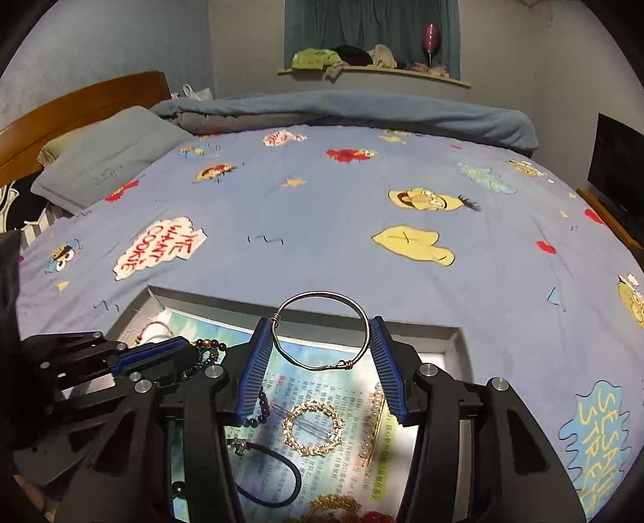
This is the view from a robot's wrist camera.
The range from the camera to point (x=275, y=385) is 16.5 centimeters.
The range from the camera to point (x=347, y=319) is 16.9 centimeters.
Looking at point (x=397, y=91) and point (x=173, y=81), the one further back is point (x=397, y=91).
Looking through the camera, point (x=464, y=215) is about 33.2 centimeters away.
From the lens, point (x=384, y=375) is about 8.7 centimeters away.
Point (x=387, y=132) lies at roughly 80.0 centimeters from the camera.
